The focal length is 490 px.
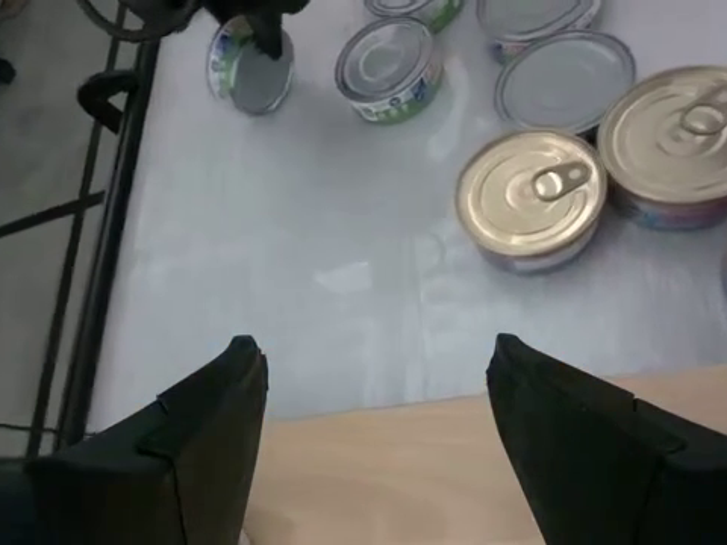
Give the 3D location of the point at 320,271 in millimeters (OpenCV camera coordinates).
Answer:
(-36, -1, 402)

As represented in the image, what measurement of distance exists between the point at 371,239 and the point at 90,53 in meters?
2.906

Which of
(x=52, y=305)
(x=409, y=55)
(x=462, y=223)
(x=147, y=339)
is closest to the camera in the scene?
(x=462, y=223)

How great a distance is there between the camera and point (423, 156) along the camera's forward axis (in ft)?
1.319

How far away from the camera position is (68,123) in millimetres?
2423

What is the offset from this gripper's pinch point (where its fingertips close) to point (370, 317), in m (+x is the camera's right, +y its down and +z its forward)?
(0.002, 0.013, 0.260)

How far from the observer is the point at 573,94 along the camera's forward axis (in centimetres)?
32.9

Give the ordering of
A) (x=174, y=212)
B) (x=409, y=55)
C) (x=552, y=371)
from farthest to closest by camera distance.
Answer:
(x=174, y=212) → (x=409, y=55) → (x=552, y=371)

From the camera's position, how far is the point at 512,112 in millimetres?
346

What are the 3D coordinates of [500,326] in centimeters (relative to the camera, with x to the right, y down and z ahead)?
(9.0, 3.6, 33.0)

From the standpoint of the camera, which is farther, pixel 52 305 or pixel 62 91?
pixel 62 91

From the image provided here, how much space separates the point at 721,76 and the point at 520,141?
10.9cm

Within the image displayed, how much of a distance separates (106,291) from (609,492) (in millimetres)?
523

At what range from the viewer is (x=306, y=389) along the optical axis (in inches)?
14.53

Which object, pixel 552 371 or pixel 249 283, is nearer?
pixel 552 371

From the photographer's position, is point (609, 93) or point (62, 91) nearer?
point (609, 93)

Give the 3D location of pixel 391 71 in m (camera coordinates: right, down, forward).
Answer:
(0.022, -0.165, 0.406)

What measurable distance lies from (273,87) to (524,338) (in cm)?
31.6

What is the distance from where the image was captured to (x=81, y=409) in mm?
441

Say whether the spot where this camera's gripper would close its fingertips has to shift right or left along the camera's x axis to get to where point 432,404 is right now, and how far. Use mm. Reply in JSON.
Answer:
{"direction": "right", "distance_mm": 37}

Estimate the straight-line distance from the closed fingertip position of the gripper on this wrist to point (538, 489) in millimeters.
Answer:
40

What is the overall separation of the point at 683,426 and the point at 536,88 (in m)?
0.320

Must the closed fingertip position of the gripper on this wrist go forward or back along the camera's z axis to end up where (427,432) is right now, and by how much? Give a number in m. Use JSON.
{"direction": "forward", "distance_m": 0.173}

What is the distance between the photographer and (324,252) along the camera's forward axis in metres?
0.408

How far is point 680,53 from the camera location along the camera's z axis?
0.347 meters

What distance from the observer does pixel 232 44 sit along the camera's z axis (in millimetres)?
415

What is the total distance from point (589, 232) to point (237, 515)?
27.6 cm
